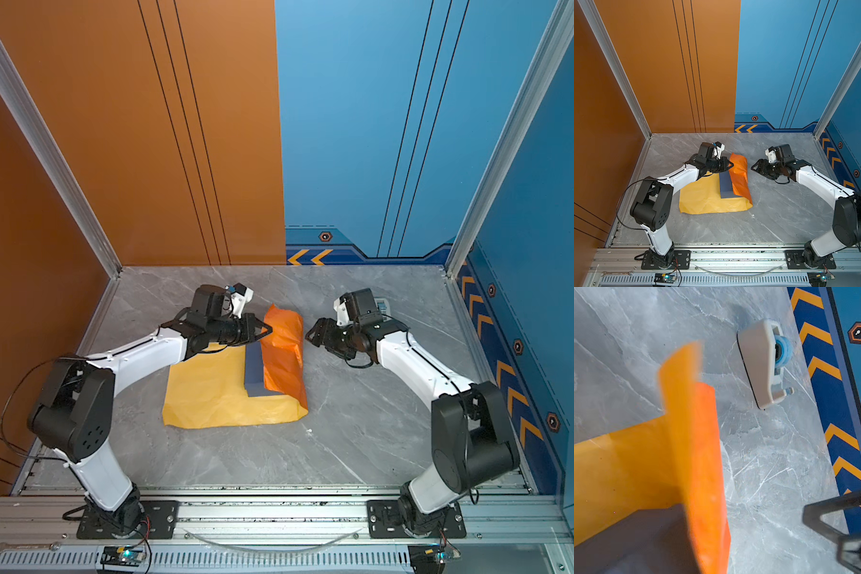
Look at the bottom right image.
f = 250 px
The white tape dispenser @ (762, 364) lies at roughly 37.9 cm from the camera.
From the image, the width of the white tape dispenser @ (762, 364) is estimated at 7.0 cm.
